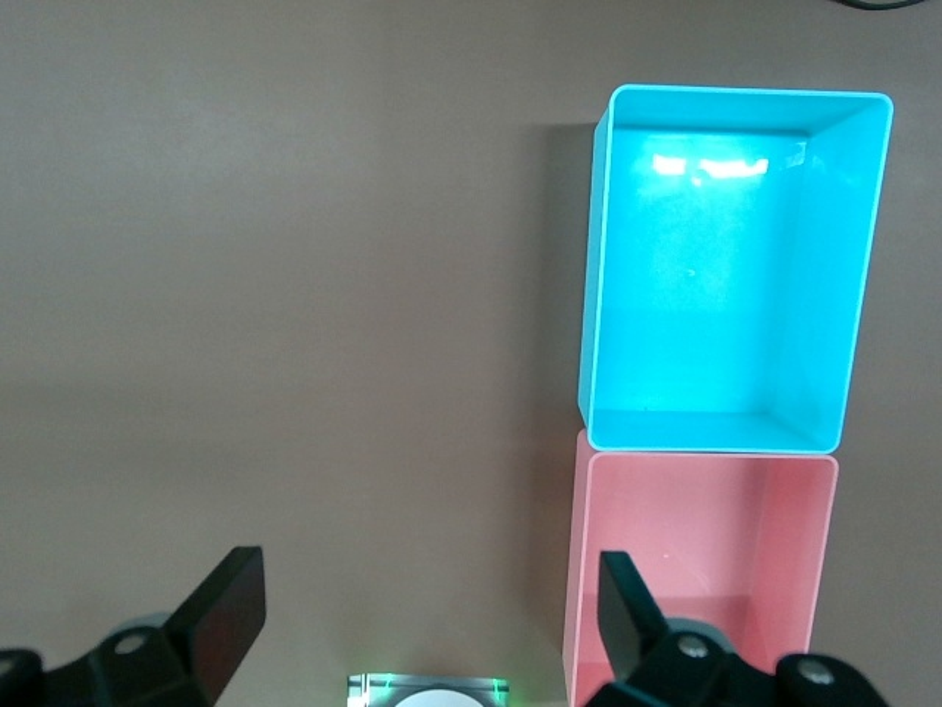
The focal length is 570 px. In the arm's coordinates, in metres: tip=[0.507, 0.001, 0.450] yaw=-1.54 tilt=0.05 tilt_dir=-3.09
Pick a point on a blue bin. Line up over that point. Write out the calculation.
Blue bin: at (593, 280)
Where the gripper would land: (459, 341)
Error right in the image ≈ 0.127 m
Error up in the image ≈ 0.066 m
Image right, in the arm's axes = (cos(yaw), sin(yaw)) = (cos(-1.54), sin(-1.54)) = (0.031, -1.000)
Image up, in the arm's axes = (-sin(yaw), cos(yaw)) = (1.000, 0.031)
Move = error right × image right + error up × image up = 0.127 × (0.031, -1.000) + 0.066 × (1.000, 0.031) = (0.070, -0.125) m
Goal = tip + move = (0.507, 0.001) + (0.070, -0.125) = (0.577, -0.124) m
Length of the move = √(0.070² + (-0.125)²) = 0.143 m
Lined up before the move (within 0.02 m)? 0.143 ≥ 0.02, so no
